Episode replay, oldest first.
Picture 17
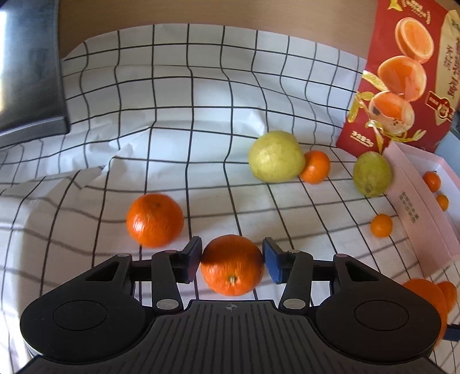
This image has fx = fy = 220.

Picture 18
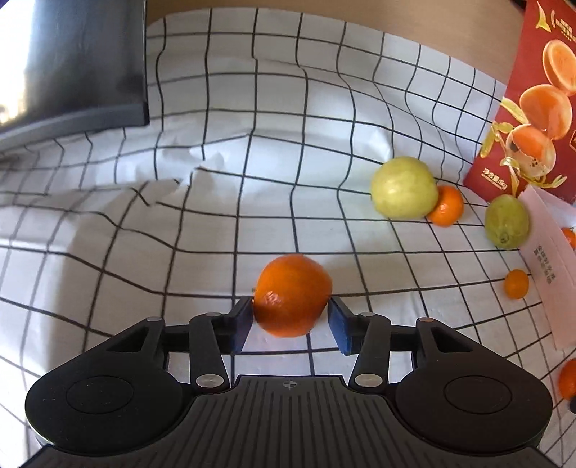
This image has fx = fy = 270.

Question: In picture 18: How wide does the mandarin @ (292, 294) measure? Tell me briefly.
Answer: Roughly 37mm.

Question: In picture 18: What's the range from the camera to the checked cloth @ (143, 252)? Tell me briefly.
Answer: 169mm.

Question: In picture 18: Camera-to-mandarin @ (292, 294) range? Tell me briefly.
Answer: Approximately 130mm.

